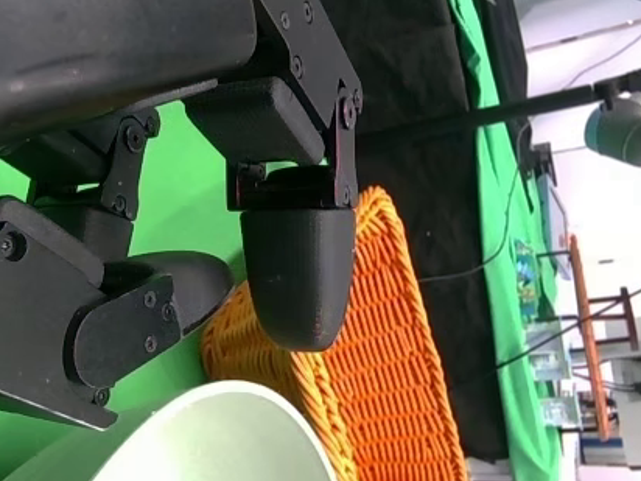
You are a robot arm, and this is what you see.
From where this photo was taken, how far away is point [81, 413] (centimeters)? 9.1
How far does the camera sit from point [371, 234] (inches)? 17.2
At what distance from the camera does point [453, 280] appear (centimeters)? 96.7
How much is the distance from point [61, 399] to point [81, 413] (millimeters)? 5
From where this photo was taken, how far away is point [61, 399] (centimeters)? 8.7
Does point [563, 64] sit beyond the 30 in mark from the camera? yes
